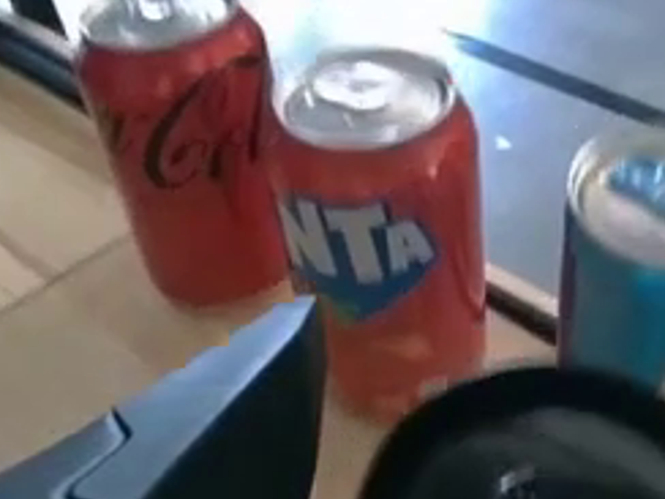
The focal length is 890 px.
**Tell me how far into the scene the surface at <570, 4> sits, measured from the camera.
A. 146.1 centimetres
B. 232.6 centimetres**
B. 232.6 centimetres

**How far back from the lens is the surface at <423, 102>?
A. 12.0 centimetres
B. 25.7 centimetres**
B. 25.7 centimetres

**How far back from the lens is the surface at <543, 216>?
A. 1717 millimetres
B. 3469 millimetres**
A. 1717 millimetres

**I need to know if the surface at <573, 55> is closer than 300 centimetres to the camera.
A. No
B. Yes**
B. Yes

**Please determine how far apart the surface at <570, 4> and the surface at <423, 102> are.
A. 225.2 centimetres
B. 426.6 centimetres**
A. 225.2 centimetres

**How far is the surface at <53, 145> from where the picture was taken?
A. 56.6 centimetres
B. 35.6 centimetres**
A. 56.6 centimetres

